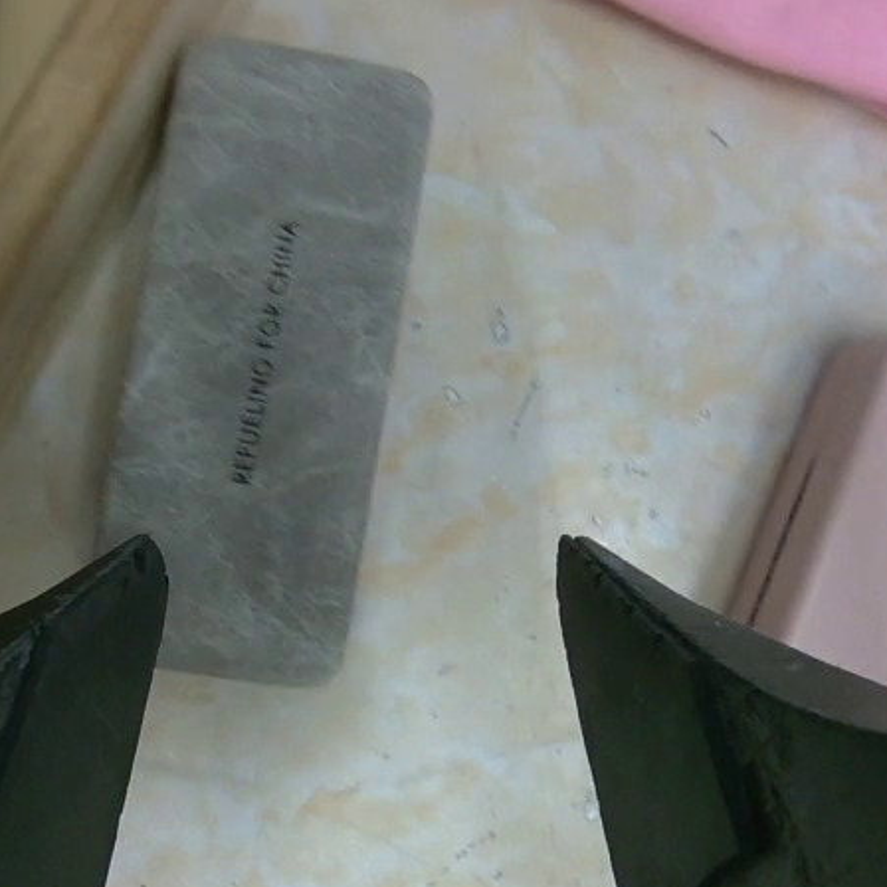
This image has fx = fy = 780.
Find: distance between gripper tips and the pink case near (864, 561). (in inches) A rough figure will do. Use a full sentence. Right now, the pink case is 6in from the gripper tips.
